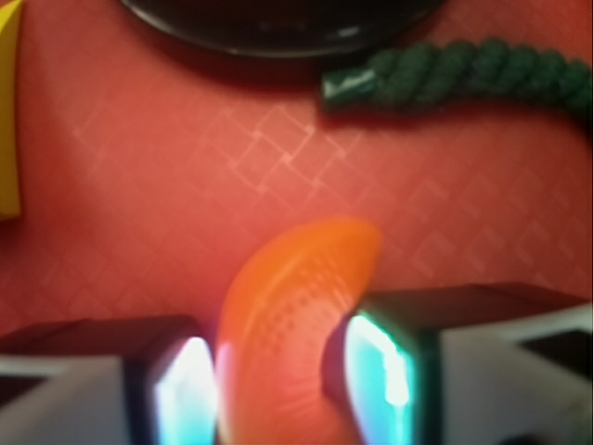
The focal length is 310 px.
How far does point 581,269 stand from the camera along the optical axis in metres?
0.06

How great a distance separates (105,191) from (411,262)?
0.07 m

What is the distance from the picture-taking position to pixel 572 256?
63 mm

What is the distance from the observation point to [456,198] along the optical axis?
64 mm

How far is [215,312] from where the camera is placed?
0.06 m

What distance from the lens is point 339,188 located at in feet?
0.21

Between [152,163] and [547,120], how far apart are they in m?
0.09

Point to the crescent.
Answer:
[297,315]

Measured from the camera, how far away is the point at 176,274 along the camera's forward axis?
64 mm

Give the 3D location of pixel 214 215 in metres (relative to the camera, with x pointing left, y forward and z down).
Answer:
(0.014, 0.065, -0.002)

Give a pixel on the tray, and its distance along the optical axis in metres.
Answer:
(279, 158), 0.065 metres

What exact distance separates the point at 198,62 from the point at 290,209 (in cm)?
3.8

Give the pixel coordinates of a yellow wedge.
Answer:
(9, 111)

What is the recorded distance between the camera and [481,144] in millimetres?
64

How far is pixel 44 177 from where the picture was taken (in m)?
0.07

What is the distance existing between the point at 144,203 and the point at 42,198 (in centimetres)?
2.5

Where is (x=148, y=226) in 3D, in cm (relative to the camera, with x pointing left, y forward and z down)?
(2.8, 6.5, 0.0)
